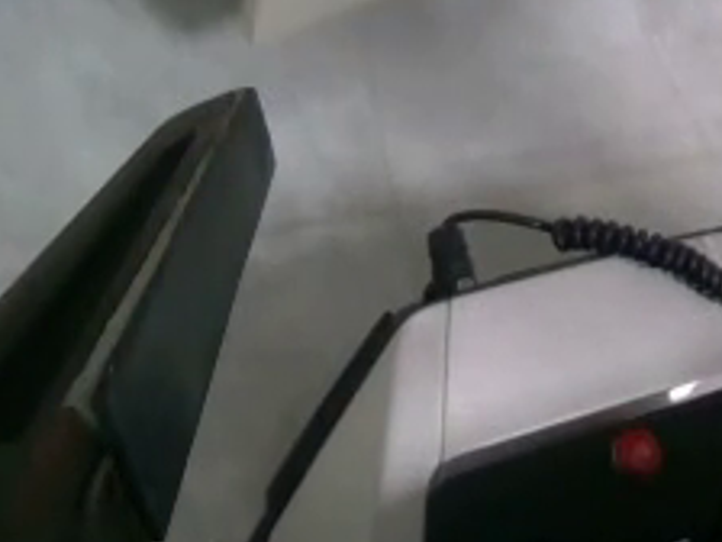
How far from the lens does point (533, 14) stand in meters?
0.905

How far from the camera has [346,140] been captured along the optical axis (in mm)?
865

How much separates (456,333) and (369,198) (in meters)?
0.234

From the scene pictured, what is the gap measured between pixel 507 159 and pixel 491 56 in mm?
92

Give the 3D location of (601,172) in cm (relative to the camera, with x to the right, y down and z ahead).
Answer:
(20.8, -8.5, 89.5)

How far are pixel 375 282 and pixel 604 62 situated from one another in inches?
11.26

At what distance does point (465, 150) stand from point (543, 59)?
0.112 meters

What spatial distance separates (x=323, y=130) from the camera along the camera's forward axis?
863mm

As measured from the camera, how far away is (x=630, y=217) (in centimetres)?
89.3

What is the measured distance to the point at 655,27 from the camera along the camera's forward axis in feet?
3.044

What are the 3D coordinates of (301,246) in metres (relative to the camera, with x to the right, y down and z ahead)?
(-0.042, -0.020, 0.847)

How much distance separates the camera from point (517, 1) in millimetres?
903

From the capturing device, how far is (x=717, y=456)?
0.635 metres

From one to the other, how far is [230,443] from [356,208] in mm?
199

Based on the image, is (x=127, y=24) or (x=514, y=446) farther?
(x=127, y=24)

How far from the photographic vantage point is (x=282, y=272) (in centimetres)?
84.2

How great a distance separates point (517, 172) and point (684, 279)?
9.82 inches

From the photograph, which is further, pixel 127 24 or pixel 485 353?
pixel 127 24

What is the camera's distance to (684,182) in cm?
90.7

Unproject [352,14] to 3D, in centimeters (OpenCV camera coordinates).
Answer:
(-0.5, -21.1, 87.4)
